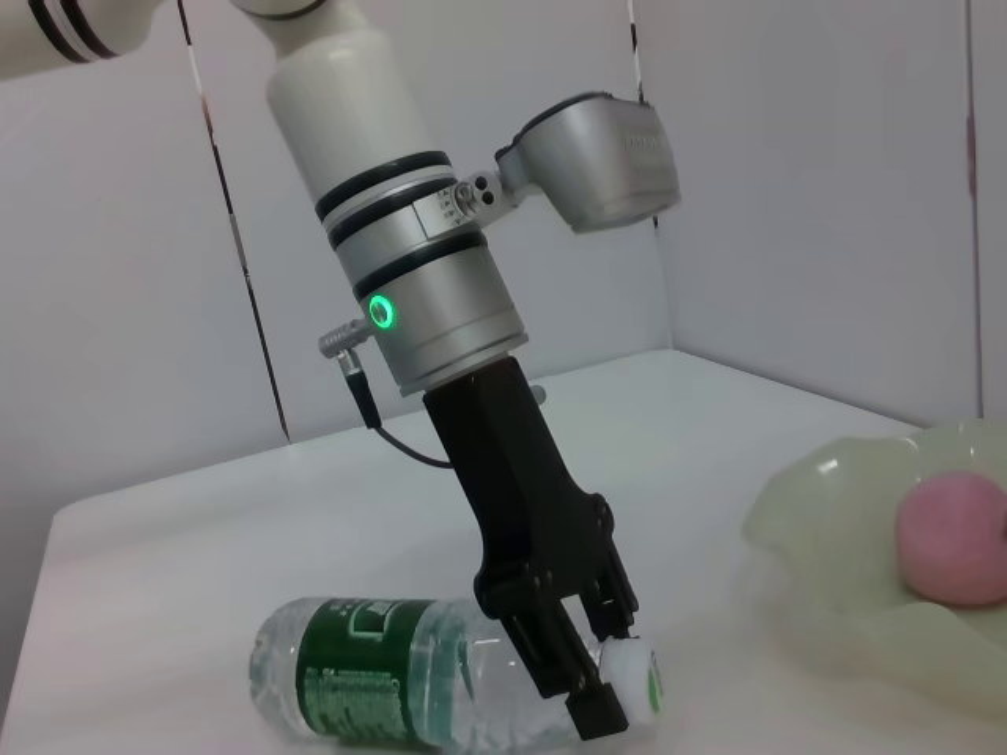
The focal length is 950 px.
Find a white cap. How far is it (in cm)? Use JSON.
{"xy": [633, 677], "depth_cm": 37.7}
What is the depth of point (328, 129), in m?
0.343
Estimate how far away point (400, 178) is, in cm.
34.1
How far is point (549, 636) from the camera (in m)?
0.344
